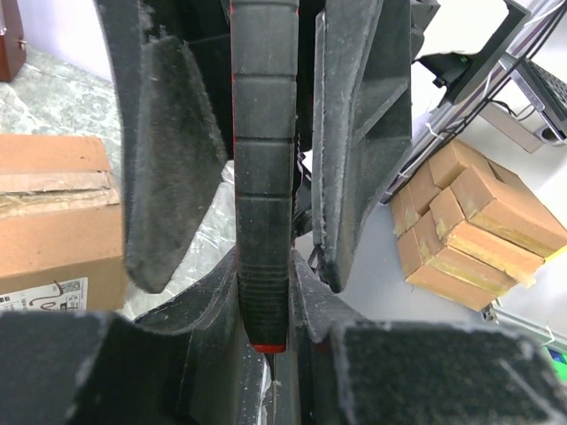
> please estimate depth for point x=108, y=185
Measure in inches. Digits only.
13.7
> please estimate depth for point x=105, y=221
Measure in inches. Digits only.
12.6
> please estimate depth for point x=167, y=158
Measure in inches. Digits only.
3.9
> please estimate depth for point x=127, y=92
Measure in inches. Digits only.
3.7
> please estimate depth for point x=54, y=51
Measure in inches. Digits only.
25.3
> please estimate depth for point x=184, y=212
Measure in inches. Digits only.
4.3
